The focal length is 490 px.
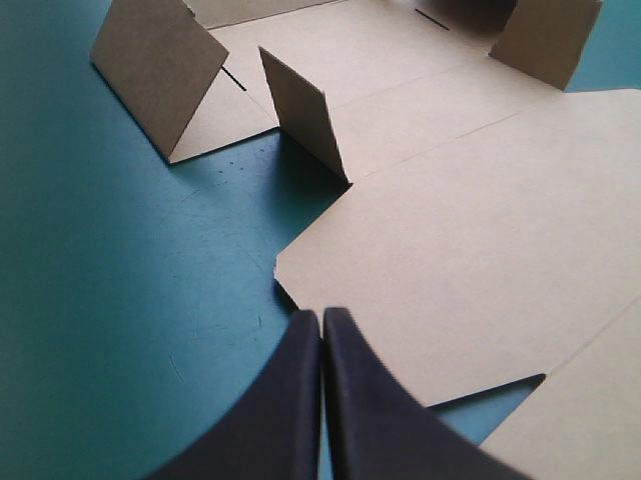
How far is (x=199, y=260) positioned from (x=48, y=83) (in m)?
0.259

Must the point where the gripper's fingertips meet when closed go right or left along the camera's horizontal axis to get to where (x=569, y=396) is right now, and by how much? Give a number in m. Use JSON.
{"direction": "right", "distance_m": 0.142}

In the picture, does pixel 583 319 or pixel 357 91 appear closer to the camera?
pixel 583 319

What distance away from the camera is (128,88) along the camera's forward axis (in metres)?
0.443

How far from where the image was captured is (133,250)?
13.15 inches

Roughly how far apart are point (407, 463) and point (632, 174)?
0.454 m

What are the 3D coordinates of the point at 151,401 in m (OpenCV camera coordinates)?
(-0.088, 0.099, 0.266)

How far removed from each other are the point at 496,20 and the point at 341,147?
334 mm

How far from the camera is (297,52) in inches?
20.92

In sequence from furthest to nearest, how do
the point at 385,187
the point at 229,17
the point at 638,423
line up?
1. the point at 229,17
2. the point at 385,187
3. the point at 638,423

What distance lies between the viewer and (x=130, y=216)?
1.165 feet

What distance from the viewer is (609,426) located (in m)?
0.273

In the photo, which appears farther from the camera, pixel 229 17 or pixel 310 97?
pixel 229 17

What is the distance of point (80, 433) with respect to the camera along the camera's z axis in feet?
0.827

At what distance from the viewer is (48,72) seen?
472 millimetres

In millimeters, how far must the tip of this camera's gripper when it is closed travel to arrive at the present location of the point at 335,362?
30

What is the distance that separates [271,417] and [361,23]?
0.578 m

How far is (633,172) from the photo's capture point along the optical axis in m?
0.430

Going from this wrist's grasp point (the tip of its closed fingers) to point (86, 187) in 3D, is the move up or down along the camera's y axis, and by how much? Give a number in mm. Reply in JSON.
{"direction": "up", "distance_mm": 53}

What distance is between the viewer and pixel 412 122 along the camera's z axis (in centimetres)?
45.7

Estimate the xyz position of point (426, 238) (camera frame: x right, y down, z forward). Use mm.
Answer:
(79, 17, 358)

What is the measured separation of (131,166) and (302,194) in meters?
0.137

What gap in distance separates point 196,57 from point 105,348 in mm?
227

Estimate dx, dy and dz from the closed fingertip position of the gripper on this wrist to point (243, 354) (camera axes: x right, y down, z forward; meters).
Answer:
(-0.044, 0.049, 0.167)

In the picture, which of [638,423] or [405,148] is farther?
[405,148]

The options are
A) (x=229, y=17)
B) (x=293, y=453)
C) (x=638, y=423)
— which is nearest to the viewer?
(x=293, y=453)

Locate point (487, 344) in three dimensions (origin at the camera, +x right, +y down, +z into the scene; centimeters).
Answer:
(10.3, 7.8, 30.2)
